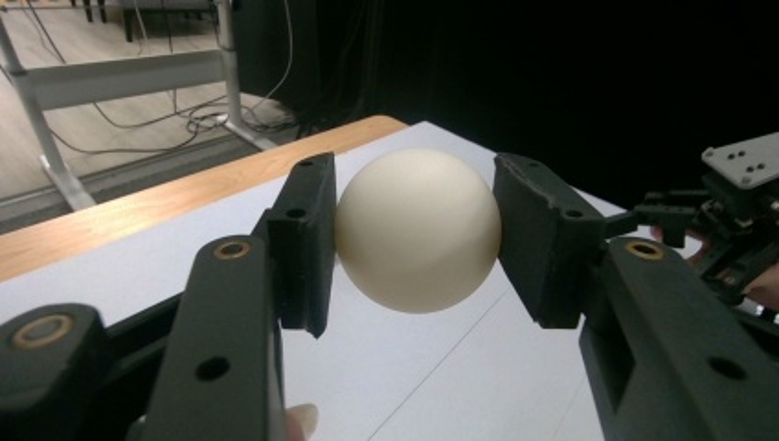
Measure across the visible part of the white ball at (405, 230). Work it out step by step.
Physical span ≈ 4.3 cm
Edge pixels: (337, 230), (498, 230)
Span in the image = 498 - 337 = 161 px
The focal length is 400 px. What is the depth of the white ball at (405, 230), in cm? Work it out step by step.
Depth = focal length * physical span / span in the image = 400 * 4.3 / 161 = 10.7 cm
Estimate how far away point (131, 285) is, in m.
0.338
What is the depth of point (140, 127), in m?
2.011
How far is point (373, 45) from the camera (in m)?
1.534
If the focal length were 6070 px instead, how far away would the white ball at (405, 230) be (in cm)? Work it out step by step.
Depth = focal length * physical span / span in the image = 6070 * 4.3 / 161 = 162.1 cm
